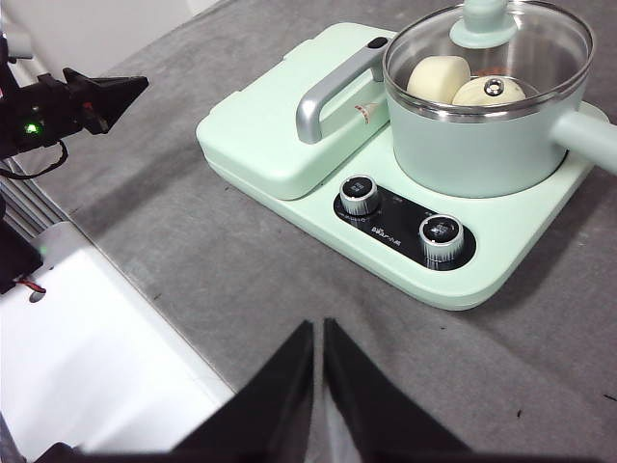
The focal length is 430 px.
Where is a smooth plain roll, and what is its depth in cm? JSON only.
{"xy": [438, 76], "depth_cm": 37.4}
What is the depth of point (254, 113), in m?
0.467
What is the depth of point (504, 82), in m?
0.347
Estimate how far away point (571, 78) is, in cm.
30.4
